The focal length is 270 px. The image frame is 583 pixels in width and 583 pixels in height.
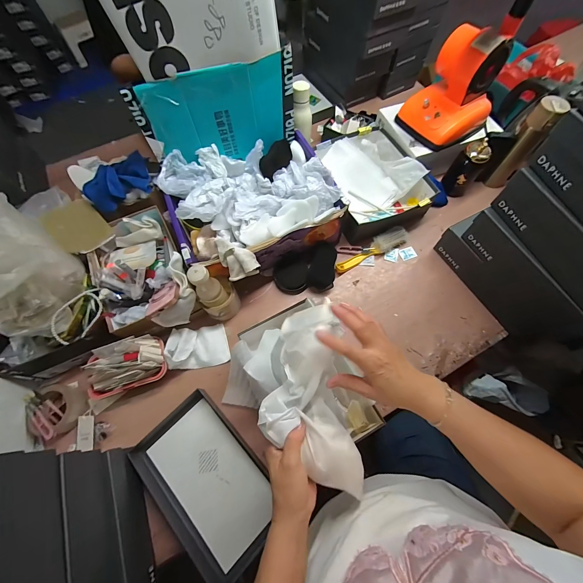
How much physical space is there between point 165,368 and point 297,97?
739 millimetres

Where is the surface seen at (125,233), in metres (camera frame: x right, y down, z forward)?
(-0.426, -0.150, 0.696)

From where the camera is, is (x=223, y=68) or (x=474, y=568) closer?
(x=474, y=568)

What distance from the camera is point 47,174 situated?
933 millimetres

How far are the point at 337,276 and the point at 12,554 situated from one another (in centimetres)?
70.1

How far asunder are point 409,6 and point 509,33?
27.7cm

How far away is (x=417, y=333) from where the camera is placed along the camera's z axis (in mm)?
675

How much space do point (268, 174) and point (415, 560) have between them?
2.374 ft

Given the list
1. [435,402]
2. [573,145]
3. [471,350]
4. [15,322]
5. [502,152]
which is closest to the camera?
[435,402]

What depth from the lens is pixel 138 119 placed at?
57.3 cm

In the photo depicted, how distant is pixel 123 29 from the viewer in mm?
457

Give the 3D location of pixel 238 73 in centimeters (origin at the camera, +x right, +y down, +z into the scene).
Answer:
(-10.7, -44.6, 55.3)

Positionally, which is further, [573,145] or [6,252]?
[6,252]

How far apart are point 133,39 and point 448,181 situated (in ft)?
2.687

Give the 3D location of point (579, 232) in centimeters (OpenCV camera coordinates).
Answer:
(47.7, -9.8, 44.8)

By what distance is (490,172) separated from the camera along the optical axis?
81.0 cm

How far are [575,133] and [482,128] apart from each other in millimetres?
444

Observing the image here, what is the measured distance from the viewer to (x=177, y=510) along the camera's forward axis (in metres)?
0.534

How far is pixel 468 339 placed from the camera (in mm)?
660

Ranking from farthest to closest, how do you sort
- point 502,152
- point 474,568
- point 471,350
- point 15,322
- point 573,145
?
point 502,152 → point 471,350 → point 15,322 → point 573,145 → point 474,568

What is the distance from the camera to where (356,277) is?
0.738 metres

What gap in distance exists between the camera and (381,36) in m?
0.762

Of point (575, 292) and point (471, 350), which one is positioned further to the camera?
point (471, 350)
